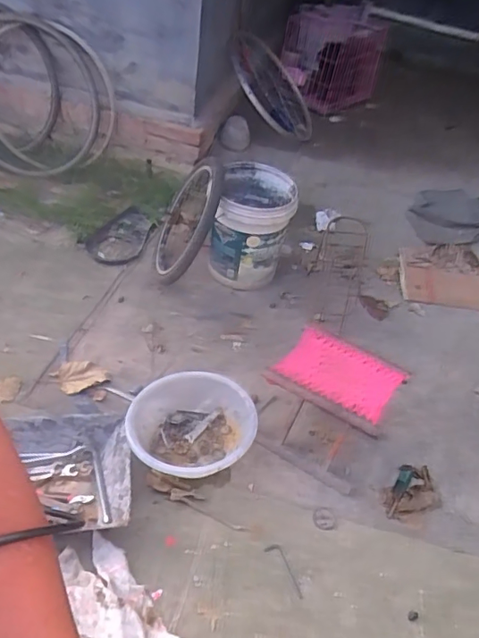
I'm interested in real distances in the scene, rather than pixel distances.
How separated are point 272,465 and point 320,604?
364 millimetres

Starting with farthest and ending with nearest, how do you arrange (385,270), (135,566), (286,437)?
(385,270)
(286,437)
(135,566)

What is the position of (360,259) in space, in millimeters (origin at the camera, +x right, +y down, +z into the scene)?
(449, -219, 1903)

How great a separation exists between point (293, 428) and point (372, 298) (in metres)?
0.636

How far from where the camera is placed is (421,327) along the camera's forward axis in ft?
5.764

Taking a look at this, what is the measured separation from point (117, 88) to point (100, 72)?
0.090 meters

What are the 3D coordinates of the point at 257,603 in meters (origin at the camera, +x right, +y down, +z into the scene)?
(0.042, 0.653, 1.159)

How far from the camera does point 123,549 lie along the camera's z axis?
4.026 feet

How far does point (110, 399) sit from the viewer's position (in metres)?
1.538

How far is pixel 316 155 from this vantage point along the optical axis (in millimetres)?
2288

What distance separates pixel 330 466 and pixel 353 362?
30.1cm

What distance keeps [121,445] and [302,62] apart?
1.910m

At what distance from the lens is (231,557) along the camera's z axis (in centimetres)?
123.4

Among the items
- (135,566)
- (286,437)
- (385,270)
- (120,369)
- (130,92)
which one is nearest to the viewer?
(135,566)

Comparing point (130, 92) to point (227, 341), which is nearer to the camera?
point (227, 341)

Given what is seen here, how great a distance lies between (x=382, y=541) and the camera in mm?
1269

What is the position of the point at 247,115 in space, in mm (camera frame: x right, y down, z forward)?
(34, -868, 2238)

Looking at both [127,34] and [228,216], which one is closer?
[228,216]

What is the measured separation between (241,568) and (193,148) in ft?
5.209

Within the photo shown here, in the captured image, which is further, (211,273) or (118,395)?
(211,273)

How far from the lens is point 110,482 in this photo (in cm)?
128.8

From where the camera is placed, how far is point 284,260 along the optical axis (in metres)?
2.024

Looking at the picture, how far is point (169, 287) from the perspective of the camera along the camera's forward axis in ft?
6.196
